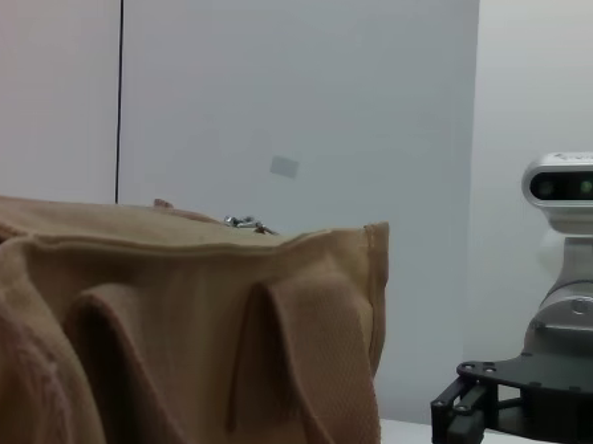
Seen from the camera, the surface at (x=585, y=35) lies at a depth of 64.1 inches.
Along the camera's viewing axis, the surface at (x=350, y=55) is 35.9 inches out.
The distance between the lens and the surface at (x=415, y=443) is 33.9 inches.
In this image, the depth of the surface at (x=426, y=142) is roughly 35.7 inches.
The surface at (x=482, y=191) sits 65.6 inches from the camera.
Of the surface at (x=409, y=391) and the surface at (x=483, y=330), the one with the larger depth is the surface at (x=483, y=330).
